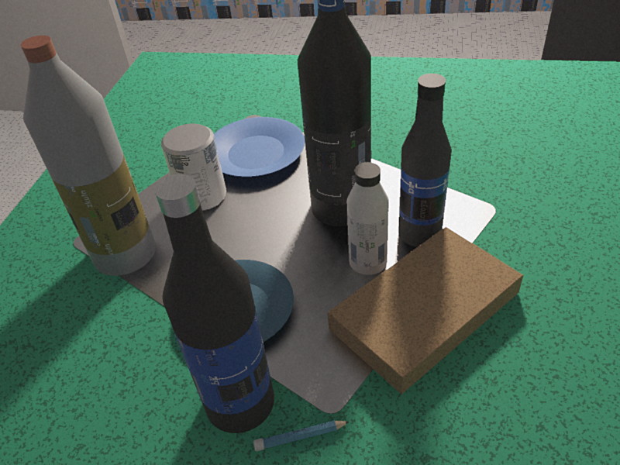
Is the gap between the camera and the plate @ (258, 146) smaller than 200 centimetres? yes
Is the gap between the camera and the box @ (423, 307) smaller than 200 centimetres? yes
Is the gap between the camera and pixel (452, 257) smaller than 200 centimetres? yes
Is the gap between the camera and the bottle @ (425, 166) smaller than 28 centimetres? no
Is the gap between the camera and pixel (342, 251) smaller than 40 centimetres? no
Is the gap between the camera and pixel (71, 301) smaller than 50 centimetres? no
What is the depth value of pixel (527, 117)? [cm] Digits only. 97.9
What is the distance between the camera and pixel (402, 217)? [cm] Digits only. 76.3
